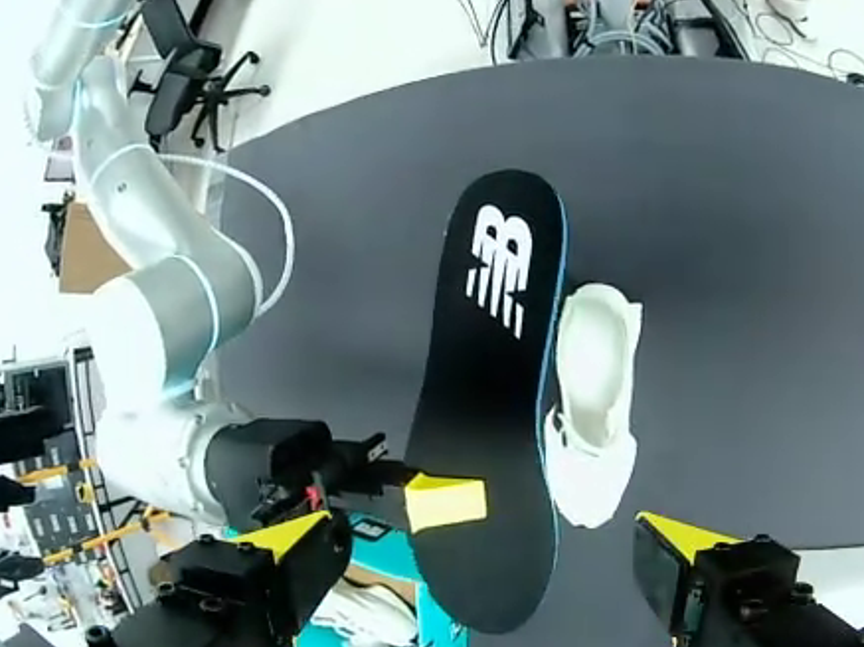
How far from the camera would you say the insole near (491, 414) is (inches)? Approximately 7.8 inches.
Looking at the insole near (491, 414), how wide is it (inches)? Approximately 2.6 inches.
